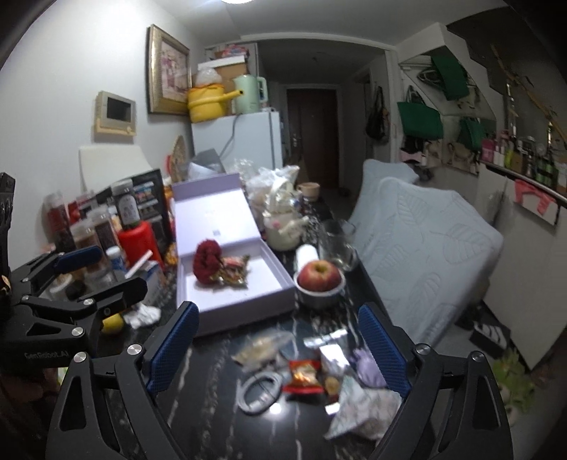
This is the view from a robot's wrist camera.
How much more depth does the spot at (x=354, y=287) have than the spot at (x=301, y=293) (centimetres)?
6.0 cm
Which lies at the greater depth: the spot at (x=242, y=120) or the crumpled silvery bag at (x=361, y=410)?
the spot at (x=242, y=120)
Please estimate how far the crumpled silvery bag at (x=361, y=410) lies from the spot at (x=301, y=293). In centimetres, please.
24.2 cm
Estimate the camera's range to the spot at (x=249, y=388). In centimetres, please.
26.6 cm
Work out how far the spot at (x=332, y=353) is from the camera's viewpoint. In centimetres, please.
26.7 cm
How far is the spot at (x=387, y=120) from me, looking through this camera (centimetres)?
173.3 cm
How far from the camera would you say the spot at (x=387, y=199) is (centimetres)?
57.3 cm
